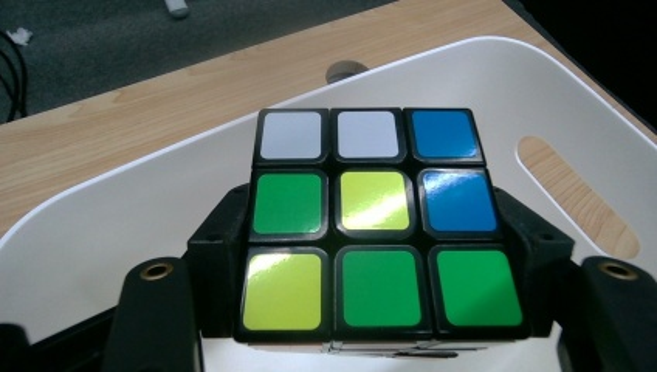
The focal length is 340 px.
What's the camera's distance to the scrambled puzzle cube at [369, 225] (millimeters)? The z-distance from the camera to the scrambled puzzle cube at [369, 225] is 78 mm.
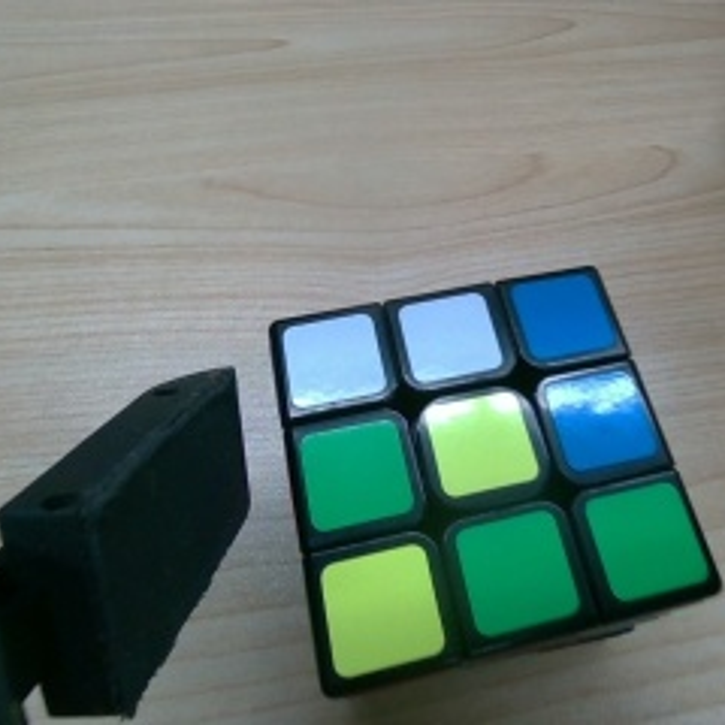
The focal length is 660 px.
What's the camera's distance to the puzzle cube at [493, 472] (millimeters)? The z-distance from the camera to the puzzle cube at [493, 472] is 95 mm.
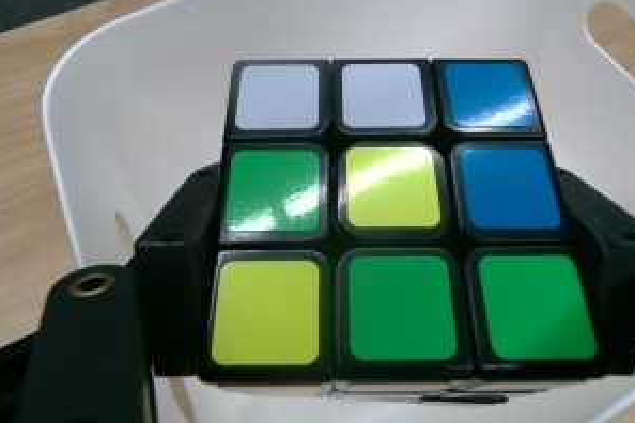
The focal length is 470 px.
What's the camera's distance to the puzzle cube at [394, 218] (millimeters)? The z-distance from the camera to the puzzle cube at [394, 218] is 78 mm.
